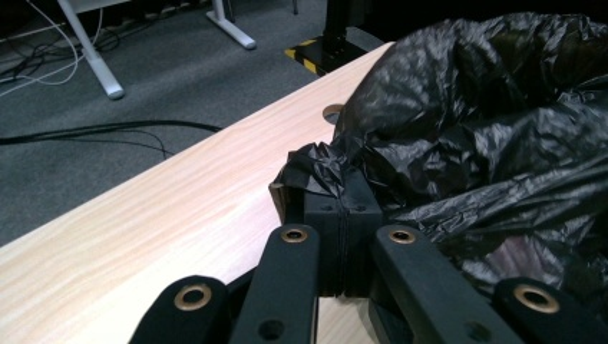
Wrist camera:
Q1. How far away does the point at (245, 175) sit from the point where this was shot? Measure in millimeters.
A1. 387

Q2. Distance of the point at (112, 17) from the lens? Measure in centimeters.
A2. 185

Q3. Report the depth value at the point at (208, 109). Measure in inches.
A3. 56

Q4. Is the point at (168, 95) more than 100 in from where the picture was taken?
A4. no

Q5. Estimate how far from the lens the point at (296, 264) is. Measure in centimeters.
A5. 6

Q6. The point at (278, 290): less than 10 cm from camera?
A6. yes

